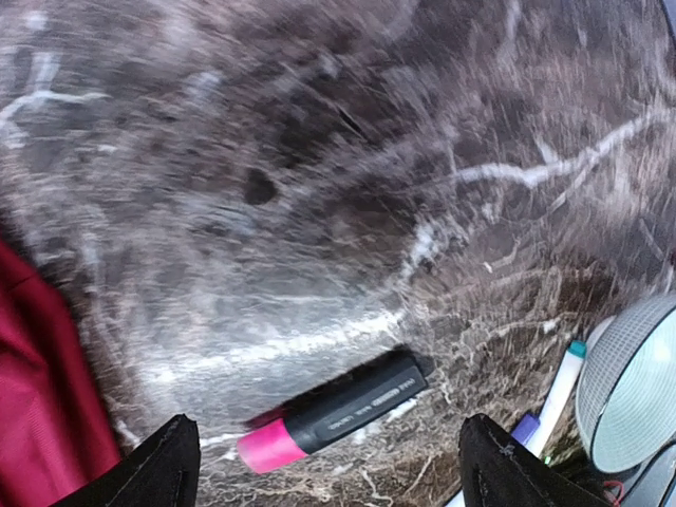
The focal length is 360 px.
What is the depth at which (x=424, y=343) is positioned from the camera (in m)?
0.17

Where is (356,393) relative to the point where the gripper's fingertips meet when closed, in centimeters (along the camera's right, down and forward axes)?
(1.3, 1.6, 7.3)

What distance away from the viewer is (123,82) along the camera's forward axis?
0.14 metres

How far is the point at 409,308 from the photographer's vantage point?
0.17m

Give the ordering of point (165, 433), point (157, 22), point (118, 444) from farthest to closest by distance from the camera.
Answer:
point (118, 444) → point (157, 22) → point (165, 433)

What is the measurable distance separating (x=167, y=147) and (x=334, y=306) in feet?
0.35

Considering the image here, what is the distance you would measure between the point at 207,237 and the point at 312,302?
0.06 m

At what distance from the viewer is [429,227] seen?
16.1cm

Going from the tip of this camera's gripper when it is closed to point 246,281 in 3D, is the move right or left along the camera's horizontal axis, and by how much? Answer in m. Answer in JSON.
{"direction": "left", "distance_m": 0.038}

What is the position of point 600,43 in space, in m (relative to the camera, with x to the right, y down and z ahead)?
(0.156, -0.120, 0.141)

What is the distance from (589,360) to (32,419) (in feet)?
0.93

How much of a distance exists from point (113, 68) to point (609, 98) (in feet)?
0.86

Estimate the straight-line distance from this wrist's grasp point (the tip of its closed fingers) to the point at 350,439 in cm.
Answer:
10.7

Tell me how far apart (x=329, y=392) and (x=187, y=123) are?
14.8 centimetres

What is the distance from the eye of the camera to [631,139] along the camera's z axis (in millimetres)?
154

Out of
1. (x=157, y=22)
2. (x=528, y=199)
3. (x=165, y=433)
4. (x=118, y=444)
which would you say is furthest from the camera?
(x=118, y=444)

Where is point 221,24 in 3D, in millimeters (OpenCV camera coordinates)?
(-48, -104, 136)

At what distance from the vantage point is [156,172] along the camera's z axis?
0.15 m

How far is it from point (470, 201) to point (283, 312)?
4.02 inches

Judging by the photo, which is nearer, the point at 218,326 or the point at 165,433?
the point at 165,433

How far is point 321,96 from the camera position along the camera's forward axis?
0.481 feet

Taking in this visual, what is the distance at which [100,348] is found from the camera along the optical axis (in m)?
0.17

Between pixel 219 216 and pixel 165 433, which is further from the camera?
pixel 219 216

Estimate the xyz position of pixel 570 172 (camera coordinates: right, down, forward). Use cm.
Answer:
(12.8, -4.3, 15.8)

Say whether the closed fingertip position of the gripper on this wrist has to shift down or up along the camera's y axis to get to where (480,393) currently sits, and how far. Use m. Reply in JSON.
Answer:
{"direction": "down", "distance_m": 0.027}

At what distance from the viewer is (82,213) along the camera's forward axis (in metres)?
0.15
